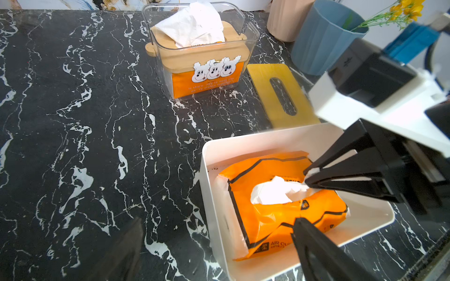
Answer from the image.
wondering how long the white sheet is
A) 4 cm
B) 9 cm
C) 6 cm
C)
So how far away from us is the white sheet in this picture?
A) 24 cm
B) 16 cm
B)
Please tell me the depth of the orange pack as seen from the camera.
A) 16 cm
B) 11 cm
A)
